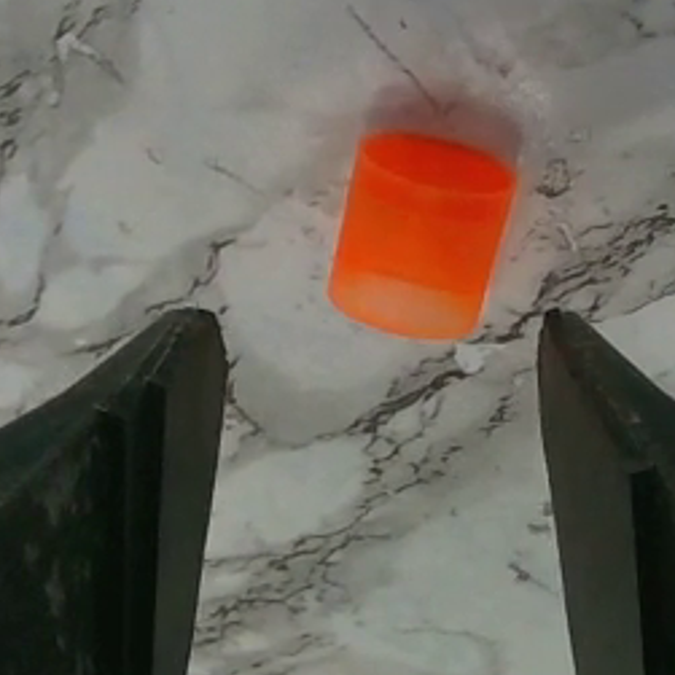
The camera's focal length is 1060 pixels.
distance camera the bright orange cap at (428, 200)
~0.167m
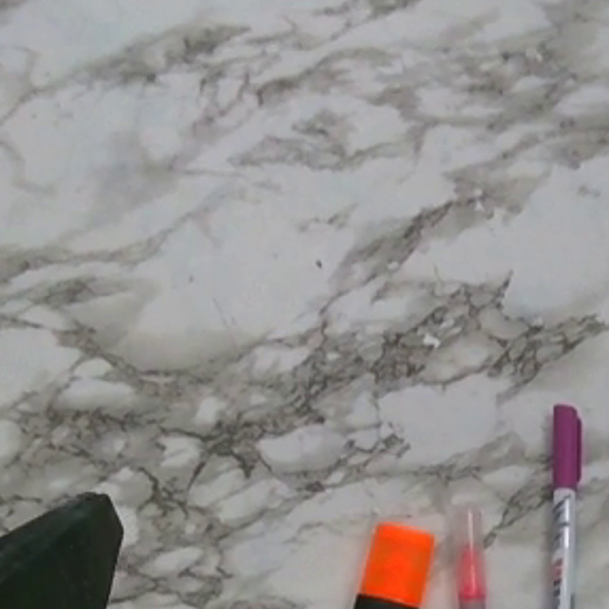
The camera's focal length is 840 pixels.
distance camera the bright orange cap at (403, 552)
~0.355m
